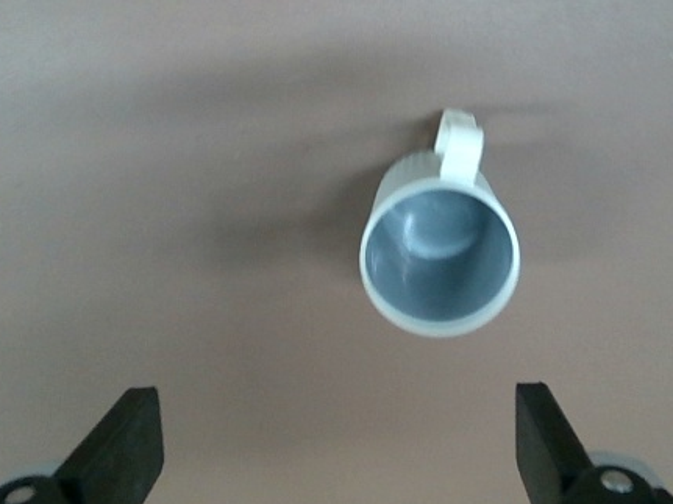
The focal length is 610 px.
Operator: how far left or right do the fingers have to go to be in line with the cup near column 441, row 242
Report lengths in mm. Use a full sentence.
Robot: Measured sideways from the fingers, the position of the cup near column 441, row 242 is 54 millimetres to the right.
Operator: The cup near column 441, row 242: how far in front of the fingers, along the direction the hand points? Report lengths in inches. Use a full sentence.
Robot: The gripper's remaining advance to be level with the cup near column 441, row 242 is 9.5 inches.
